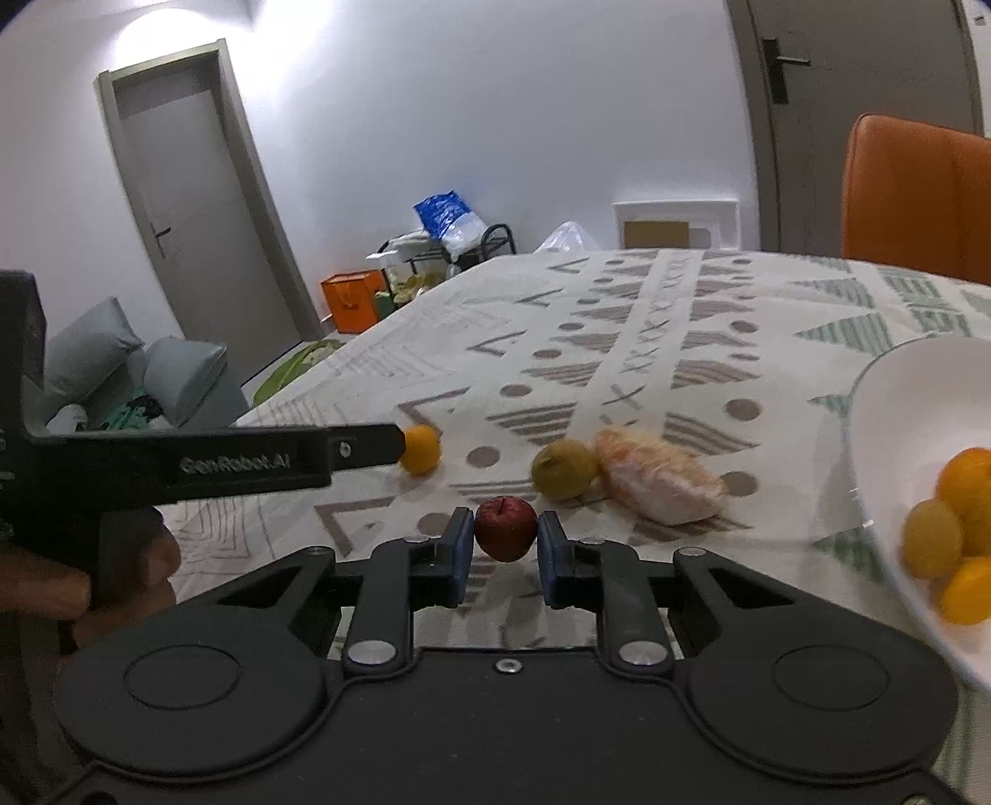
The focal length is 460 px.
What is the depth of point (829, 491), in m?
0.16
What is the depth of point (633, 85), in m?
1.26
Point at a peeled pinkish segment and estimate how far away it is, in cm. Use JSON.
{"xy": [648, 474], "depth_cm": 17.5}
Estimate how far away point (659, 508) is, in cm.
17.2
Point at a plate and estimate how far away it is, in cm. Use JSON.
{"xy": [899, 412], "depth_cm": 15.0}
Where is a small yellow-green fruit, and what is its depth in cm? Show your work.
Location: (565, 468)
Opposite edges: (534, 484), (594, 454)
Size in the image = sqrt((594 - 534)**2 + (484 - 454)**2) = 67 px
Physical size ~ 2.8 cm
Distance = focal length * physical size / size in the image = 460 * 2.8 / 67 = 19.2 cm
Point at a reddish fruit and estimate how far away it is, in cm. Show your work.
Location: (503, 521)
Opposite edges: (506, 496), (506, 561)
Size in the image = 561 - 496 = 65 px
Physical size ~ 1.9 cm
Distance = focal length * physical size / size in the image = 460 * 1.9 / 65 = 13.4 cm
